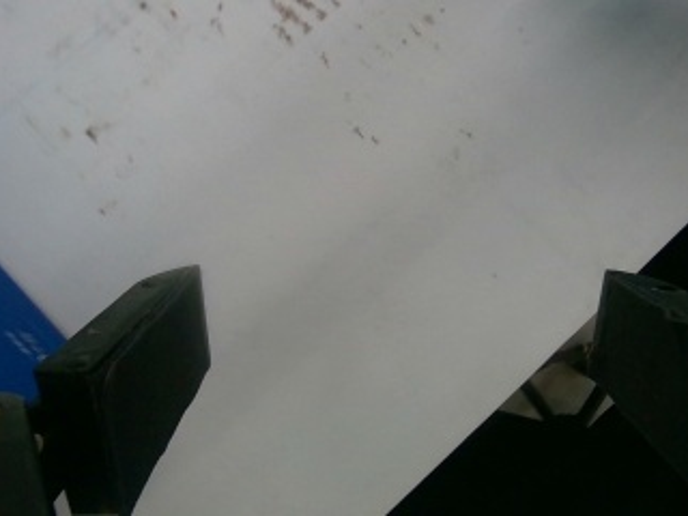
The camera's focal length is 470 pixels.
(1) Is the point at [437, 153] nearer to the point the photo was taken from than the point at [674, 362]? (Y/N)
Solution: N.
(2) Estimate the true distance between the point at [600, 246] and the point at [392, 312]. Use centimetres.
Solution: 12.4
(3) I want to know how far the point at [489, 91] is from the camera. Use centimetres.
Solution: 26.0
(4) Not the pixel distance, the real one: how far is the point at [491, 347] from the point at [489, 91] (centimetres)?
Solution: 14.3
(5) From where this photo was taken, how far away is the point at [392, 312] (centimetres)?
Solution: 25.4
(6) Give me the range from the camera to the point at [600, 246]. Use centimetres.
Solution: 25.9
(7) What's the z-distance of the point at [291, 282] from the camera (centimetres)?
Solution: 25.2
(8) How far back from the lens is the point at [491, 347] (centimetres)?
Solution: 25.5
